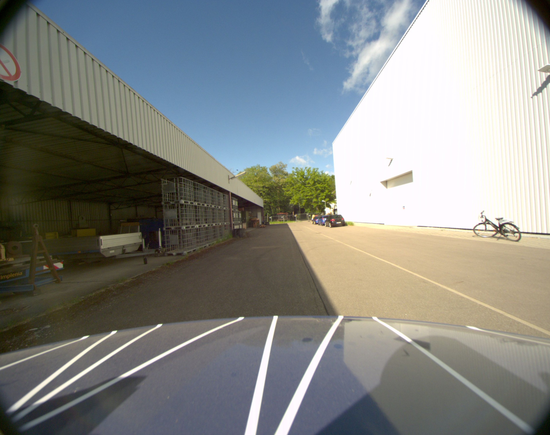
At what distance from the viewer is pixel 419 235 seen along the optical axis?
1146cm

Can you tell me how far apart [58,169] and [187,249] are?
8.25 meters

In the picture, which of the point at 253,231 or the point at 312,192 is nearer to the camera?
the point at 253,231

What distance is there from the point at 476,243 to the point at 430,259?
11.6 ft

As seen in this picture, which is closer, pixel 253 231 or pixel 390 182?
pixel 390 182

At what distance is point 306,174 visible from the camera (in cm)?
5347

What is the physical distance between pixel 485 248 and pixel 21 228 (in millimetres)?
23390

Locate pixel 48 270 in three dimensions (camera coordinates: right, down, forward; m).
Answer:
(-4.82, 1.08, 4.08)

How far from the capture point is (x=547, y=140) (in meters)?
7.13

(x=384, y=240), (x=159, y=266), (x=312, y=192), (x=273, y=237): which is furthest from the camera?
(x=312, y=192)

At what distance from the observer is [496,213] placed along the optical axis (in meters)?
9.02

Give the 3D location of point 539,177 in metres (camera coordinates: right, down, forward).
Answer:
(10.13, -1.61, 7.43)

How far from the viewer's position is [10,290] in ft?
12.8

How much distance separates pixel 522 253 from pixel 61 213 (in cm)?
2787

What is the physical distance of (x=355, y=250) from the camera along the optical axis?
9.03m

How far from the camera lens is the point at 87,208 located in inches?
727

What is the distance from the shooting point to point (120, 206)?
22283 mm

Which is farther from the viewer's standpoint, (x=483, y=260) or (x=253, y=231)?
(x=253, y=231)

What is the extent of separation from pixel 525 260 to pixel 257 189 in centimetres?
5235

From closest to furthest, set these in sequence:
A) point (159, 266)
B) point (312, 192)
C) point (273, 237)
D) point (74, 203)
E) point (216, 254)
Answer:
point (159, 266), point (216, 254), point (273, 237), point (74, 203), point (312, 192)

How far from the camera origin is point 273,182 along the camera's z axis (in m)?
52.3

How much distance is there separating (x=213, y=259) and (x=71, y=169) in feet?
32.7

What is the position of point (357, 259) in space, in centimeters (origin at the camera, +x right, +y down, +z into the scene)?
(309, 149, 730)
